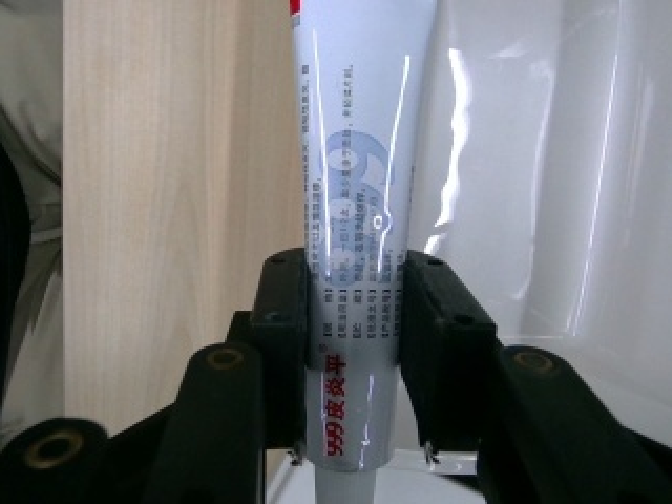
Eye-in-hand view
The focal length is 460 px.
The white tube seen at (351,211) closer than the spot at pixel (38,150)? Yes
The spot at pixel (145,211) closer than the spot at pixel (429,379)? No
The spot at pixel (24,395) closer than the spot at pixel (110,408)? No
Can you tell how far the spot at pixel (559,234) is from the camera? (Unit: m) 0.291
